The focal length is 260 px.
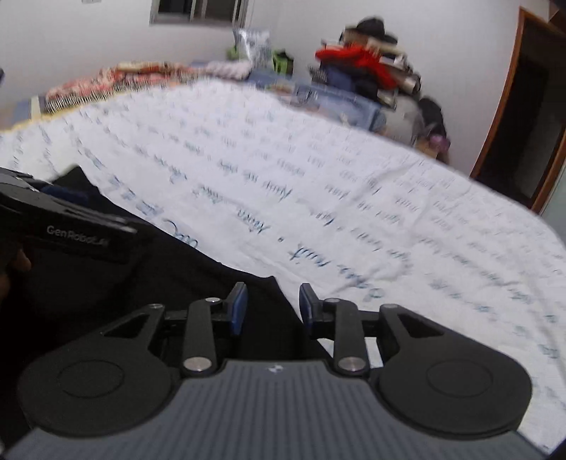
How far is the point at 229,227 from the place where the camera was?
247 mm

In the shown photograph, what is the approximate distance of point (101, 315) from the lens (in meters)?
0.14

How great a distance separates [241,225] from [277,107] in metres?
0.55

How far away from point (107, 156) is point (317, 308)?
0.37 m

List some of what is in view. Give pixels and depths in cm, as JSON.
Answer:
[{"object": "sheet", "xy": [354, 198], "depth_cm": 33.2}, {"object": "pants", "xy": [177, 283], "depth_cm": 17.5}]

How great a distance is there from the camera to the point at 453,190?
1.457 ft

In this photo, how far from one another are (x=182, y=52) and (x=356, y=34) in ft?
5.37

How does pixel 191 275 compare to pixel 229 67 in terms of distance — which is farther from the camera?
pixel 229 67

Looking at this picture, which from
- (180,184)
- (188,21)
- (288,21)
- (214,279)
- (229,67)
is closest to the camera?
(214,279)

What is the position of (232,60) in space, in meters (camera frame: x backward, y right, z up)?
(-2.331, -0.482, 1.746)

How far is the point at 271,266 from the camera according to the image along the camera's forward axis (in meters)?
0.22

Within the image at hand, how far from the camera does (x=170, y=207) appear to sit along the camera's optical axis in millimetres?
253

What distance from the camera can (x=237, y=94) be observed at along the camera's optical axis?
750mm

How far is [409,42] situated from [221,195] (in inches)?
106.40

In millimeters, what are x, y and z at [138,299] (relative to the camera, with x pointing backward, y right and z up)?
(-157, -97, -50)

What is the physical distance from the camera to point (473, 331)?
182 millimetres

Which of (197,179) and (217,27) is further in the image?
(217,27)

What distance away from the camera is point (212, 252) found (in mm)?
217
